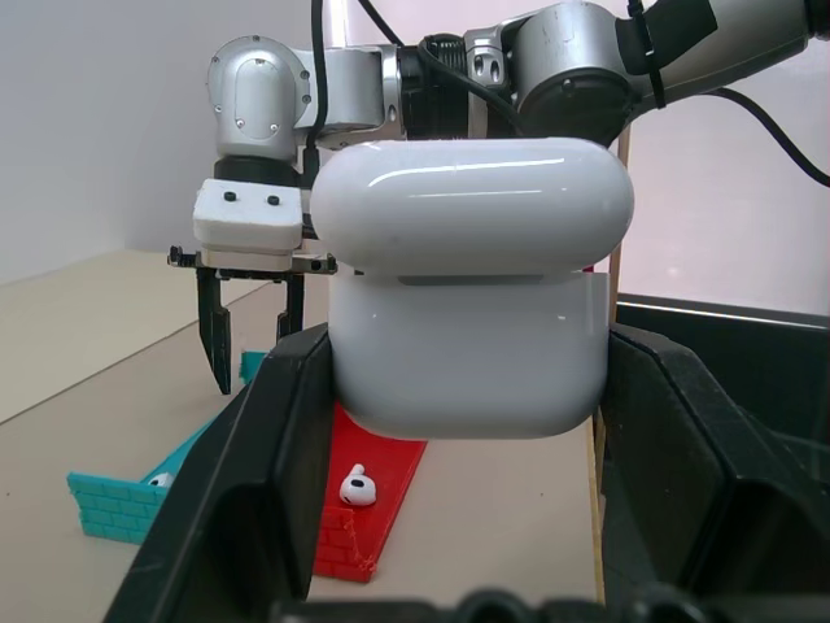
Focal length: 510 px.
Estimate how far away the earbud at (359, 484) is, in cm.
23.2
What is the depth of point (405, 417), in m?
0.088
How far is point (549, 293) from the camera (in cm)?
8.5
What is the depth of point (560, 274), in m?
0.084
